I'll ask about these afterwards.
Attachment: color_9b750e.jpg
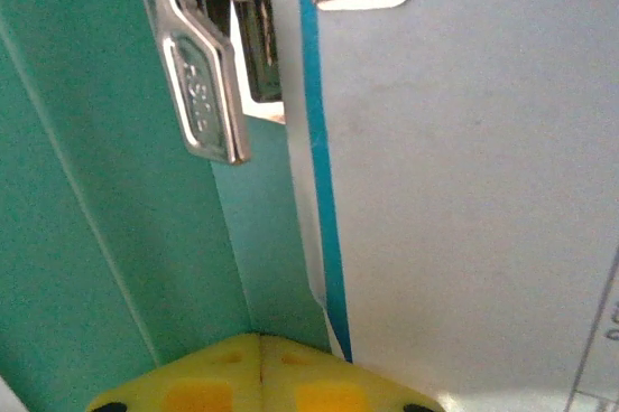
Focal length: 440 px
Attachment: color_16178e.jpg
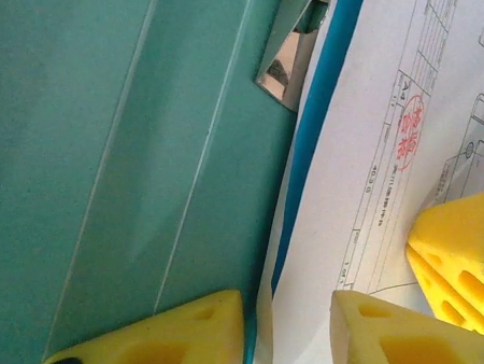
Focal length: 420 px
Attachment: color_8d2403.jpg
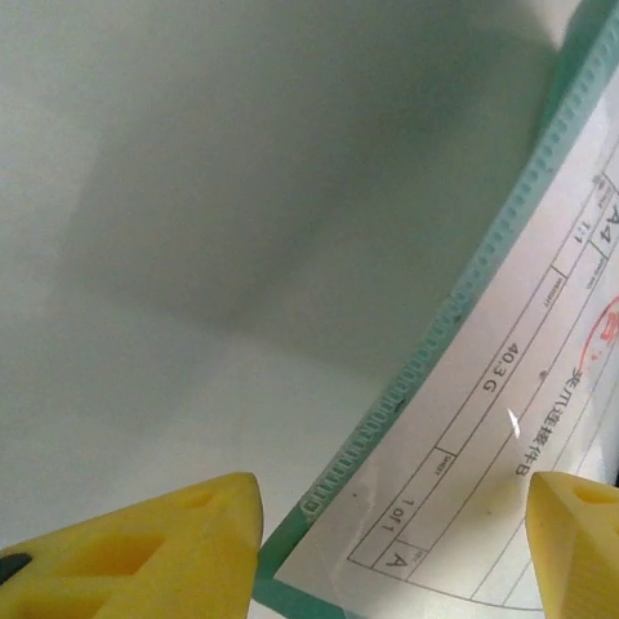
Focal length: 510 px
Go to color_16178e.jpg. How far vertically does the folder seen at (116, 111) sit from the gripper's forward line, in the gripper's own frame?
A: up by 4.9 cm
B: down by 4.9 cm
A

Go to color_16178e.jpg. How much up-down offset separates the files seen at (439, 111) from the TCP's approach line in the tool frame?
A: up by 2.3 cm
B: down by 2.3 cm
A

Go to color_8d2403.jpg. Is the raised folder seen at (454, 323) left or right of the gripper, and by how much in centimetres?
right by 1.1 cm

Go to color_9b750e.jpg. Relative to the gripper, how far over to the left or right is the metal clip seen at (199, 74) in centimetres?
left by 0.8 cm

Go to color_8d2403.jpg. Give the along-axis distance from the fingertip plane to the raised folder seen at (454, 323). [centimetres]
1.2 cm

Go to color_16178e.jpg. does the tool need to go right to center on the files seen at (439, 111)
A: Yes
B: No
A

